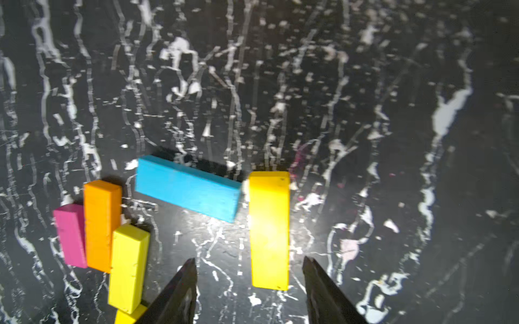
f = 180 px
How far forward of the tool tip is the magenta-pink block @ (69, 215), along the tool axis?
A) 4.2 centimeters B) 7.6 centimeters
B
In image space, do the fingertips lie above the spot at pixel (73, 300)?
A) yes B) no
A
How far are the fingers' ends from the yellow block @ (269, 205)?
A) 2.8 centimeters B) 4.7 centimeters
B
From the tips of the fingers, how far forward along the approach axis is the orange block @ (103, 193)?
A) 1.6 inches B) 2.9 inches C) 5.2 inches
B
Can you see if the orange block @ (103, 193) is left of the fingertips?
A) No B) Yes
B
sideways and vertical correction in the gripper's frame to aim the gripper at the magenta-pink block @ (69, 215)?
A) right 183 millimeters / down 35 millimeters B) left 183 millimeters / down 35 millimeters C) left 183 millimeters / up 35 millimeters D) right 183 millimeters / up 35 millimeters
B
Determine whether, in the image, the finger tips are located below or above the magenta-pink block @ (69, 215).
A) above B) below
B
